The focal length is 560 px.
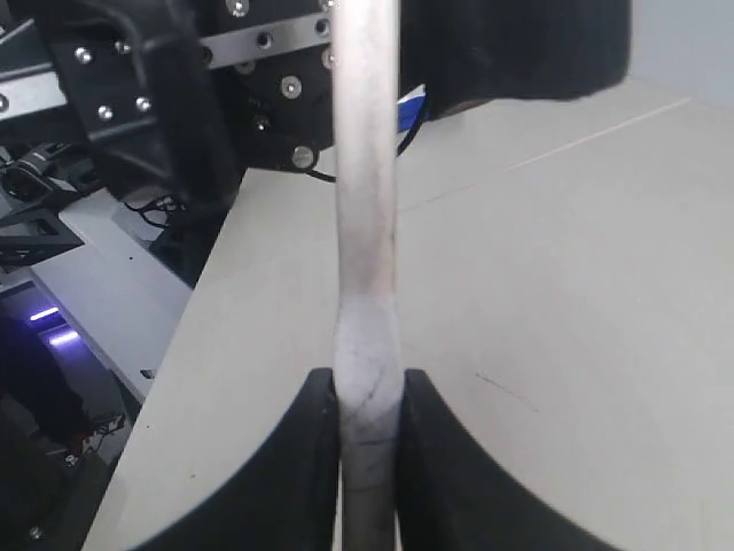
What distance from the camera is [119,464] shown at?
0.53 meters

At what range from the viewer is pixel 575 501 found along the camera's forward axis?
333 mm

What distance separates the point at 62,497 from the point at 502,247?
0.46 meters

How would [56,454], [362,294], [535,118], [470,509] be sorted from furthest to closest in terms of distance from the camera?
1. [535,118]
2. [56,454]
3. [362,294]
4. [470,509]

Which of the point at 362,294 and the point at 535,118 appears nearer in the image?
the point at 362,294

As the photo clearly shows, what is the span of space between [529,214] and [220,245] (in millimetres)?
509

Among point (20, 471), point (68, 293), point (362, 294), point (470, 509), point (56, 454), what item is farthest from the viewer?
point (68, 293)

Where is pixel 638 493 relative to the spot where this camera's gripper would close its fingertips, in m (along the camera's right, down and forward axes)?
(0.155, 0.103, 0.202)

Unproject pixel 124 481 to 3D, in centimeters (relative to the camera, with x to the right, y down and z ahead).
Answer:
(-21.2, 20.1, 50.3)

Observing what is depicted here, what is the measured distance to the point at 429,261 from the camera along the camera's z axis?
62.6 cm

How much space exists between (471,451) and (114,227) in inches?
53.05

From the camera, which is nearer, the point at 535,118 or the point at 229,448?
the point at 229,448

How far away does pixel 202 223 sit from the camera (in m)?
1.16

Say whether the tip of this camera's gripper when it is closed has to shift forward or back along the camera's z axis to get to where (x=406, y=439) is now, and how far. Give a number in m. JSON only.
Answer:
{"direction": "back", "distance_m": 0.023}

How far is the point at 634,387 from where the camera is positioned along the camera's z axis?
383 millimetres

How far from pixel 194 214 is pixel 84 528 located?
760mm

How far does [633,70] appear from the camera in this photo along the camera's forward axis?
0.84 meters

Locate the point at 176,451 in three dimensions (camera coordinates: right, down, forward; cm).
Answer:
(-17.0, 17.8, 51.0)

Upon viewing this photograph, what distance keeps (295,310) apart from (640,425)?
0.39 m

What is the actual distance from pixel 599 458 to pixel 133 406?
142.2 centimetres

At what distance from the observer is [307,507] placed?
7.0 cm

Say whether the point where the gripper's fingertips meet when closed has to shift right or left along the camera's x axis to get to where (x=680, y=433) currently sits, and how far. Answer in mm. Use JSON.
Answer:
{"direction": "right", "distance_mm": 190}

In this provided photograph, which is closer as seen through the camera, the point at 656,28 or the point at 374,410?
the point at 374,410

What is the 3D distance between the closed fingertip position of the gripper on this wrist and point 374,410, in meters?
0.03

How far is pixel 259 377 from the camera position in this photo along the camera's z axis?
0.56 metres

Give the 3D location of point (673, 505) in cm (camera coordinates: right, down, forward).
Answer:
(16.7, 13.7, 30.9)

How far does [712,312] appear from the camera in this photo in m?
0.41
